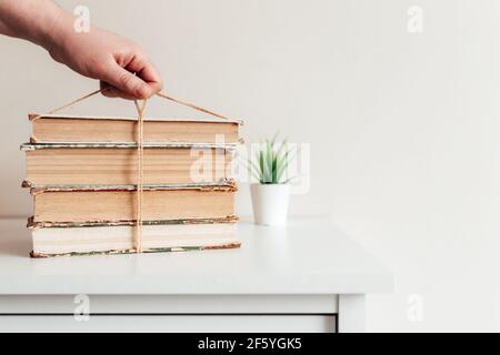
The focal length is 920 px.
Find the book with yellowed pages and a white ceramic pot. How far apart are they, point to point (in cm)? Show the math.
Book with yellowed pages: at (110, 179), depth ≈ 87.5 cm
White ceramic pot: at (270, 203), depth ≈ 110.5 cm
Gap across the image ≈ 16.1 cm
Depth gap = 110.5 − 87.5 = 23.0 cm
Straight-line distance = √(gap across the image² + depth gap²) = √(16.1² + 23.0²) = 28.1 cm
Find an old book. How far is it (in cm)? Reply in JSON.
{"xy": [129, 130], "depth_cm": 87.7}
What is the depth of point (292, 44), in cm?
120.7
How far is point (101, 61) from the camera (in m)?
0.916
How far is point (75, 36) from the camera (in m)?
0.930
